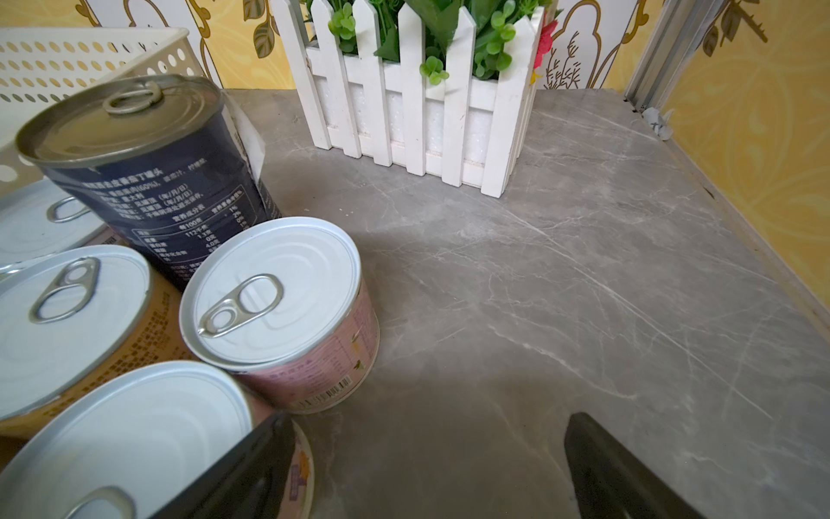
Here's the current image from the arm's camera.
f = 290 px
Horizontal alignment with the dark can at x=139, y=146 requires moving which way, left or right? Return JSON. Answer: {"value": "left"}
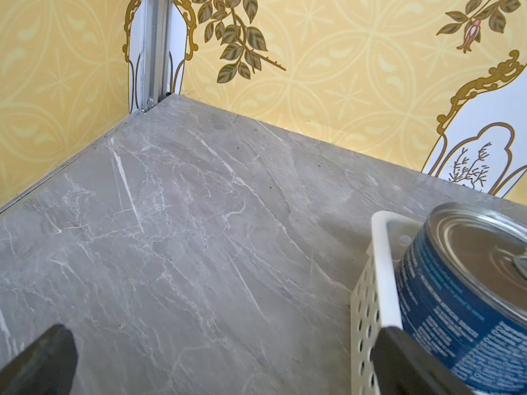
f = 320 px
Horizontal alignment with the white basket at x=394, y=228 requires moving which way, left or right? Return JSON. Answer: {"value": "right"}
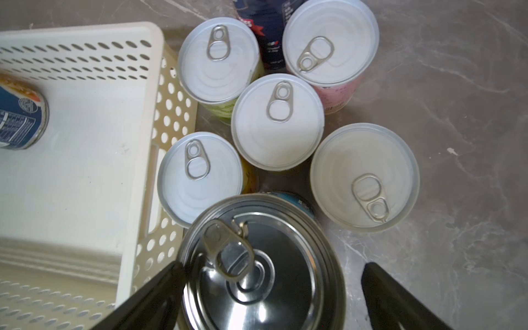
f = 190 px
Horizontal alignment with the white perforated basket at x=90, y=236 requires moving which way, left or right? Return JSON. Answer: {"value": "left"}
